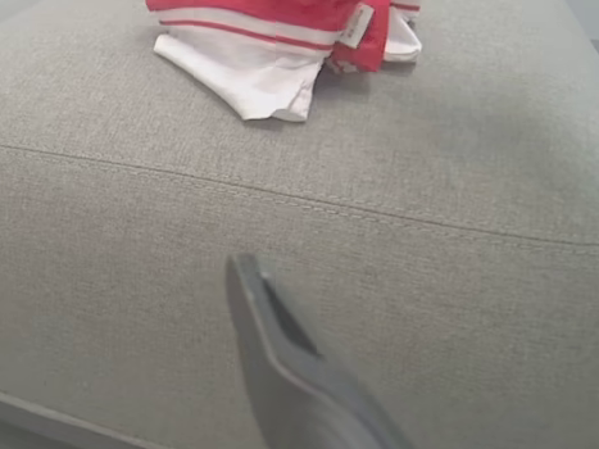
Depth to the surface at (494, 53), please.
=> 505 millimeters.
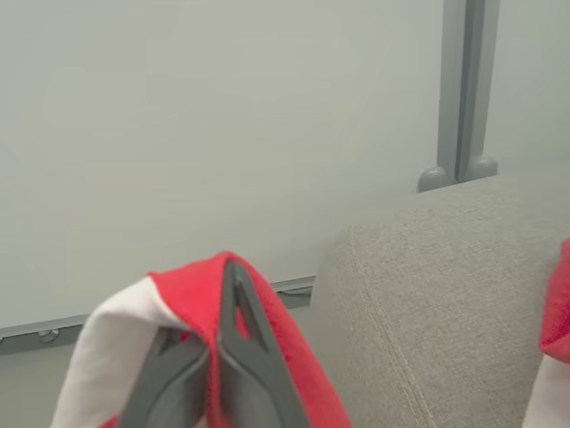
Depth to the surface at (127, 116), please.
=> 662 millimeters.
